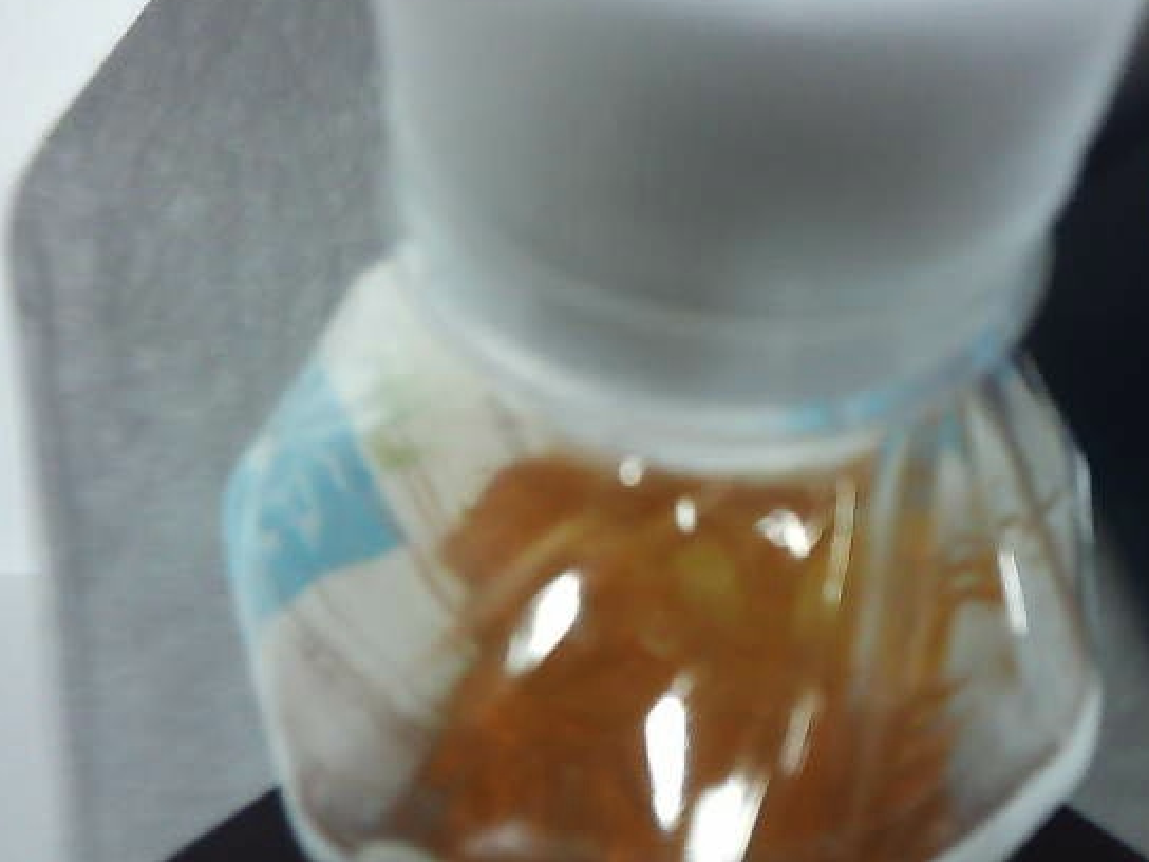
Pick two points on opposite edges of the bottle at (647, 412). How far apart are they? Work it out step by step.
Physical span ~ 20.5 cm
Edge pixels: (348, 385), (1074, 451)
Span in the image = sqrt((1074 - 348)**2 + (451 - 385)**2) = 729 px
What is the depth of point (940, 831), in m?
0.076
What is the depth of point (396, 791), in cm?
8.4
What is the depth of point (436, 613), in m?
0.166
